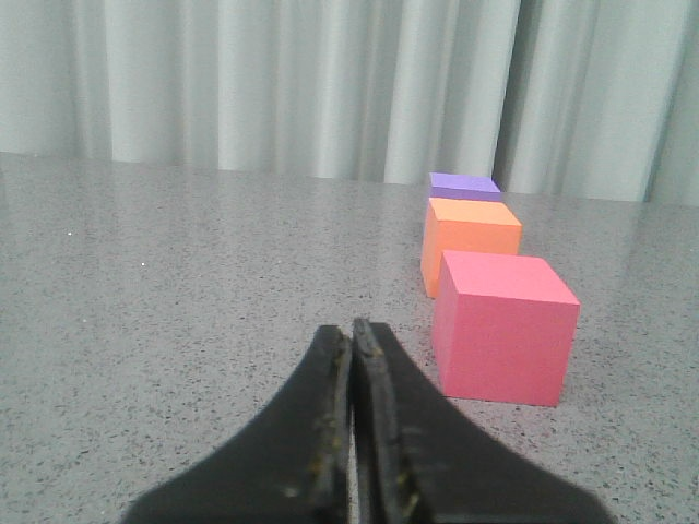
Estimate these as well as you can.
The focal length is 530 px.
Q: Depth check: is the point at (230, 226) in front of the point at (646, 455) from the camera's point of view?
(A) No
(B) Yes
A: (A) No
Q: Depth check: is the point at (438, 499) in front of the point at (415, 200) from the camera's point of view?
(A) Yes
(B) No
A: (A) Yes
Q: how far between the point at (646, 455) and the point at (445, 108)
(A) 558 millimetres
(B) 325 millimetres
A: (A) 558 millimetres
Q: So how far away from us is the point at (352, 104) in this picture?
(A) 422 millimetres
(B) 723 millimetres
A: (B) 723 millimetres
